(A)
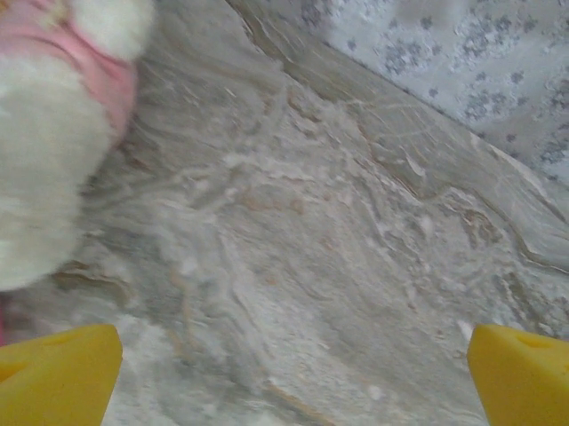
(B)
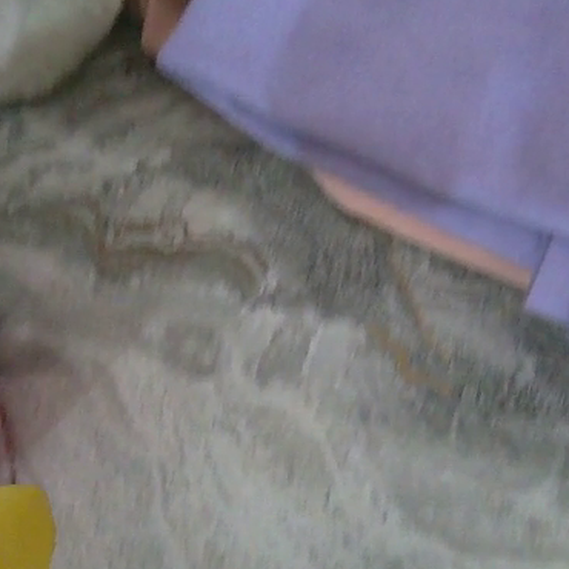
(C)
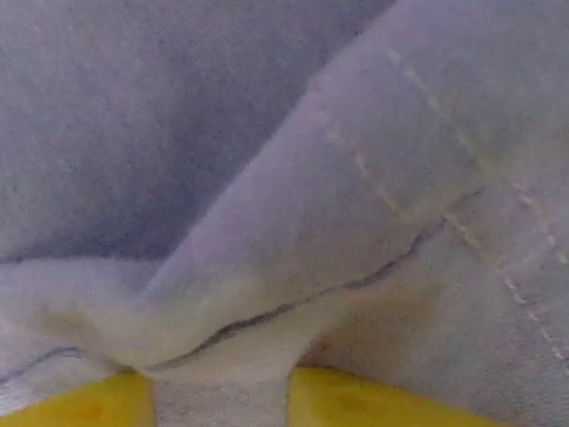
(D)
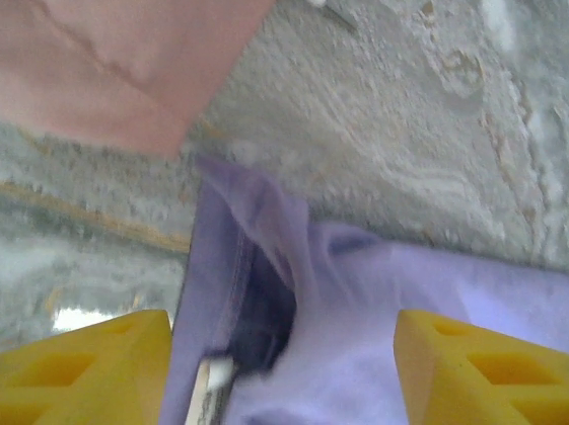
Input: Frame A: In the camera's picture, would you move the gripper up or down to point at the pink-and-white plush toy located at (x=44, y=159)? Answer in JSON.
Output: {"value": "up"}
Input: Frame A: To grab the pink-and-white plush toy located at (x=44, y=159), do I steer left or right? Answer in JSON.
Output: {"value": "left"}
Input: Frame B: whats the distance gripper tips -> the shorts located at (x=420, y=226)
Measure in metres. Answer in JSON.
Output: {"value_m": 0.098}
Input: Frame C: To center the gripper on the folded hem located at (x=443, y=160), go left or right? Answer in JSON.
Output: {"value": "right"}
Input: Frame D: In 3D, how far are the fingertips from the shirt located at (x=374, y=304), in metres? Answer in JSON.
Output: {"value_m": 0.077}
